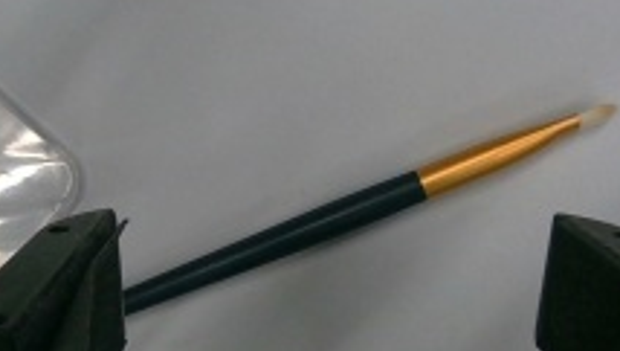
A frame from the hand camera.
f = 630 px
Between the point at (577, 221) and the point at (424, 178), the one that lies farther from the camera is the point at (424, 178).
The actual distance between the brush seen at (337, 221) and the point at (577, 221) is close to 6.3 cm.
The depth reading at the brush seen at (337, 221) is 14.5 cm.
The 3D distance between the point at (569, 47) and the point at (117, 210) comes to 11.0 cm.
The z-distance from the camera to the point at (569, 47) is 14.4 cm.
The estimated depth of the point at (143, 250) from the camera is 15.1 cm.
